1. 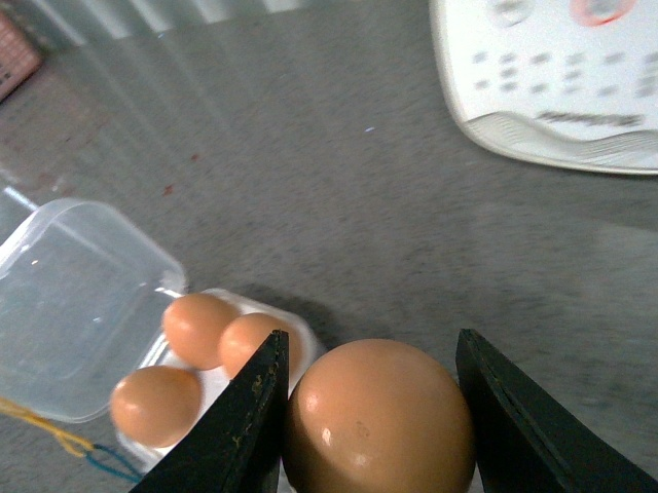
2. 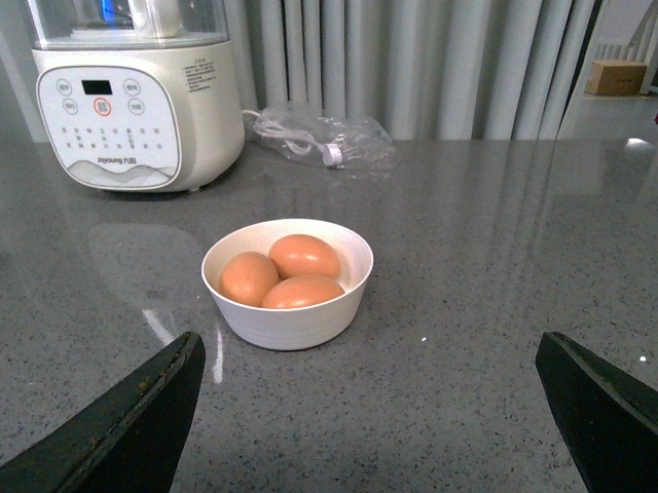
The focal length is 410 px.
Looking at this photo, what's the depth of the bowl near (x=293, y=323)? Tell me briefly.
It's about 24.3 centimeters away.
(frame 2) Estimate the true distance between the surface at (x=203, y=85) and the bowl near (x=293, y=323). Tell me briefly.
Around 32.2 centimeters.
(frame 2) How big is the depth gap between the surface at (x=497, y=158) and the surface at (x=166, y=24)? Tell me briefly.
19.4 centimeters farther.
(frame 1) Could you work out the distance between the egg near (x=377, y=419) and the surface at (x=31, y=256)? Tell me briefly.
Looks like 18.3 centimeters.
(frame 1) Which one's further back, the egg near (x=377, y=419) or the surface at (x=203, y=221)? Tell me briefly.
The surface at (x=203, y=221) is further.
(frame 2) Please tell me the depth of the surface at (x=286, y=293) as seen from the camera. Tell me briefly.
Its depth is about 25.5 centimeters.
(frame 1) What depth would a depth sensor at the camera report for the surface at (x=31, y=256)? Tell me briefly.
Maybe 18.4 centimeters.
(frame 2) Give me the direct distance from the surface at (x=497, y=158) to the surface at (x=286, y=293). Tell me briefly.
That's roughly 48.1 centimeters.
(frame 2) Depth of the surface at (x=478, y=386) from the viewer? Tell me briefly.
The depth is 24.3 centimeters.
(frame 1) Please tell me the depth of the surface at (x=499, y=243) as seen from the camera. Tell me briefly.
I'd estimate 23.8 centimeters.
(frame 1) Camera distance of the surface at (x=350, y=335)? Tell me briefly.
The camera is 24.4 centimeters from the surface at (x=350, y=335).
